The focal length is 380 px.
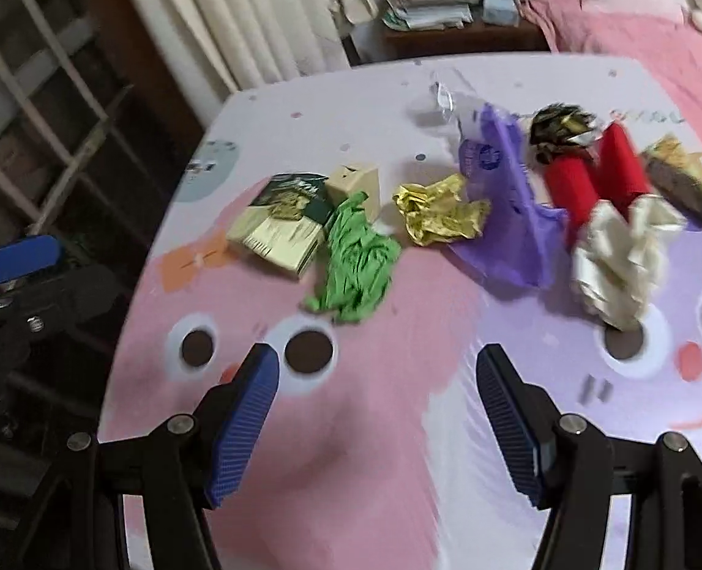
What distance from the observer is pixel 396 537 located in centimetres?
22.5

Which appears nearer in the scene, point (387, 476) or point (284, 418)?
point (387, 476)

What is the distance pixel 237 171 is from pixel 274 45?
39.8 centimetres

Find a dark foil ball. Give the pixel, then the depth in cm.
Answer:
(563, 126), 28.8 cm

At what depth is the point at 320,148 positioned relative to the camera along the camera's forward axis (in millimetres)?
445

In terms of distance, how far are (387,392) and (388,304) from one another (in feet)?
0.25

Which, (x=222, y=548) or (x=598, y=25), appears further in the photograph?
(x=598, y=25)

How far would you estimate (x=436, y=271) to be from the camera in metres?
0.32

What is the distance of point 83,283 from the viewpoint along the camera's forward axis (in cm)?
12.5

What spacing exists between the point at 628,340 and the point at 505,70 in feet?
1.32

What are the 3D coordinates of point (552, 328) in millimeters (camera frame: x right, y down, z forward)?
(157, 38, 265)

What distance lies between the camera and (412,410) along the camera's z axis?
0.27 m

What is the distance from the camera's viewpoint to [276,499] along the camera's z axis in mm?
260

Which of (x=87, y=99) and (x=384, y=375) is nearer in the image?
(x=384, y=375)

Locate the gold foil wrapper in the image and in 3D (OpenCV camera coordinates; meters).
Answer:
(438, 215), at (0.074, -0.059, 0.310)

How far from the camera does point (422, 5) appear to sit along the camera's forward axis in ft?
2.91

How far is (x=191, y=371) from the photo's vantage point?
0.34m

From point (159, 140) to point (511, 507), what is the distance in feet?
2.99

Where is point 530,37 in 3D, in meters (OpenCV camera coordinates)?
(0.512, -0.707, 0.821)

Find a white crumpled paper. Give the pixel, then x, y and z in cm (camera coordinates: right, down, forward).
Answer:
(619, 261), at (18.8, -1.2, 21.7)
